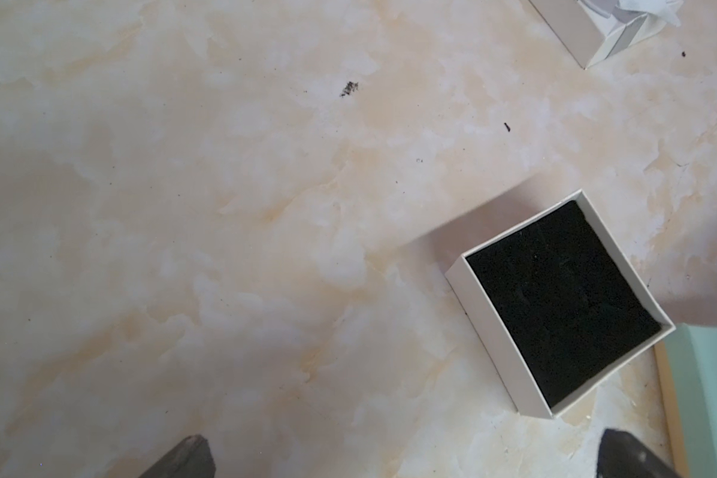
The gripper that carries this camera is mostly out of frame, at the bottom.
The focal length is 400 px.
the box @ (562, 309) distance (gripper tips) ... 118 millimeters.
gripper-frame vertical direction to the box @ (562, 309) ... Down.
